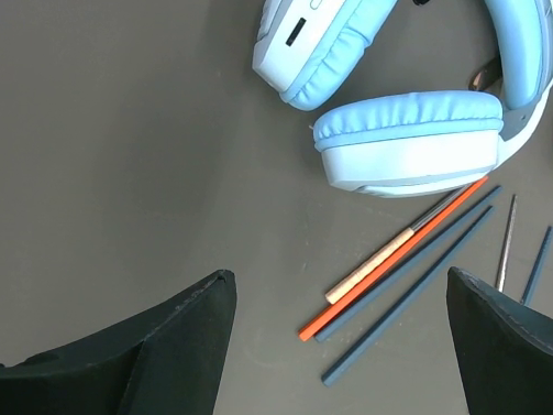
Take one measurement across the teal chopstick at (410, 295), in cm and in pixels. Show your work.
Actual span ≈ 18.1 cm
Edge pixels: (324, 384), (490, 215)
Span in the image = sqrt((490 - 324)^2 + (384 - 215)^2) = 237 px
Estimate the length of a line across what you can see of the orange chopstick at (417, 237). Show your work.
Actual span ≈ 18.8 cm
Edge pixels: (300, 338), (487, 178)
Span in the image = sqrt((487 - 300)^2 + (338 - 178)^2) = 246 px
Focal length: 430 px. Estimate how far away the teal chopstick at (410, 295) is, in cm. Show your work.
Depth = focal length * actual span / span in the image = 430 * 18.1 / 237 = 32.8 cm
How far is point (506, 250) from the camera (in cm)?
34.9
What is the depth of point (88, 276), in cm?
25.7
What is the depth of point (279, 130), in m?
0.287
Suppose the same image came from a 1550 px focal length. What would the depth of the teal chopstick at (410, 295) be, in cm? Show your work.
Depth = focal length * actual span / span in the image = 1550 * 18.1 / 237 = 118.4 cm
